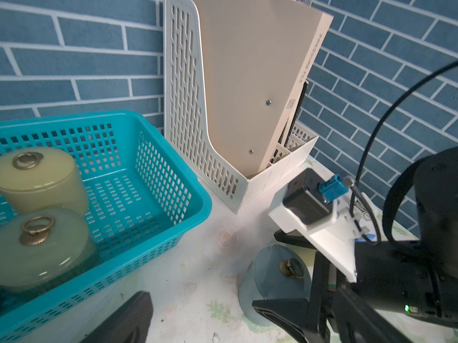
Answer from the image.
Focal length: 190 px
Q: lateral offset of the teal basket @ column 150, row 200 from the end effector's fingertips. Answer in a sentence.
I'd say 17.4 cm to the left.
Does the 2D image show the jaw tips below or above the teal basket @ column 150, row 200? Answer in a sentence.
The jaw tips appear below the teal basket @ column 150, row 200 in the 2D image.
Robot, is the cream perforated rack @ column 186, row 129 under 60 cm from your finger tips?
yes
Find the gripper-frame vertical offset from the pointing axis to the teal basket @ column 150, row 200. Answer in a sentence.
Move 10.3 cm down.
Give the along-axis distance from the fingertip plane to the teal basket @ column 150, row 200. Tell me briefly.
24.9 cm more.
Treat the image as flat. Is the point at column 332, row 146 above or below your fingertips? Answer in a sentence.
In the image, the point at column 332, row 146 is above the fingertips.
